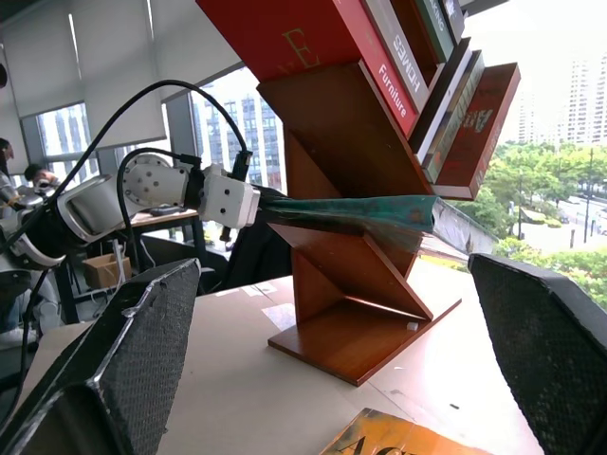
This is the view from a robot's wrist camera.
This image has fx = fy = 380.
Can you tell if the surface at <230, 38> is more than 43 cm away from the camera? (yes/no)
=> No.
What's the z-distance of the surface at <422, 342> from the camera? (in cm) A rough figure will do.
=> Relative to the camera, the surface at <422, 342> sits at a depth of 43 cm.
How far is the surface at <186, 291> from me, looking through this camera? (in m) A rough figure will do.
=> From where the picture was taken, the surface at <186, 291> is about 0.09 m away.
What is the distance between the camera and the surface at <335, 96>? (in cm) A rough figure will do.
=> The surface at <335, 96> appears at a camera distance of 35 cm.
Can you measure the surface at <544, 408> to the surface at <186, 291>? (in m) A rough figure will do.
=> The surface at <544, 408> and the surface at <186, 291> are 0.08 m apart.
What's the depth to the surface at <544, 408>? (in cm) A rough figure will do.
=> Relative to the camera, the surface at <544, 408> sits at a depth of 7 cm.
